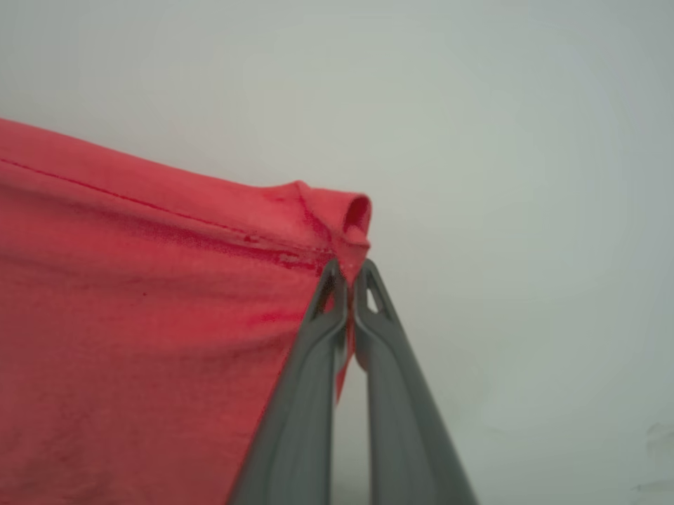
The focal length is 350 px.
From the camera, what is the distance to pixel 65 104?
25.7cm

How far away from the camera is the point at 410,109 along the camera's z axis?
0.23 m

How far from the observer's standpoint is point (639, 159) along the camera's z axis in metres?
0.23

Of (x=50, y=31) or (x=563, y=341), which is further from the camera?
(x=563, y=341)

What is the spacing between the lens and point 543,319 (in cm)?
29.2

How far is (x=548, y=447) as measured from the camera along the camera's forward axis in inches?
14.08

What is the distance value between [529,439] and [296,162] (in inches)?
14.62

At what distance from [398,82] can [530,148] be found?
104 millimetres

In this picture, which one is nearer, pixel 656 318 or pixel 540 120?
pixel 540 120

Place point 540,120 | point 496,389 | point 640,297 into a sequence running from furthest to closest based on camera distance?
point 496,389, point 640,297, point 540,120

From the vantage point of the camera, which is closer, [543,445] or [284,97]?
[284,97]

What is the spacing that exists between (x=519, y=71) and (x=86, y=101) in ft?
1.02

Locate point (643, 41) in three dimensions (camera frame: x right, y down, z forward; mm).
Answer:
(195, -135, 200)

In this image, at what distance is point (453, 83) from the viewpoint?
22.1 centimetres

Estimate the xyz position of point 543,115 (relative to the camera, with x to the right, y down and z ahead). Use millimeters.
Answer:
(140, -93, 223)

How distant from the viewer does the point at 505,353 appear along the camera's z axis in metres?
0.31

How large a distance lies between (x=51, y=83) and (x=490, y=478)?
57.3cm

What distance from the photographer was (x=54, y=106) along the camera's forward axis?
0.847 ft

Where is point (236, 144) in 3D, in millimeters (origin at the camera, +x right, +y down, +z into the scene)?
(-74, -81, 255)

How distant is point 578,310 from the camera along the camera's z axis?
0.28m

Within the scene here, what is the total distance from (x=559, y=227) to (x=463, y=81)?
0.441 feet

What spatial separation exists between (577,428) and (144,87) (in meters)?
0.50

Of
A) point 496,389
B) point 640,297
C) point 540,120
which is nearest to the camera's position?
point 540,120
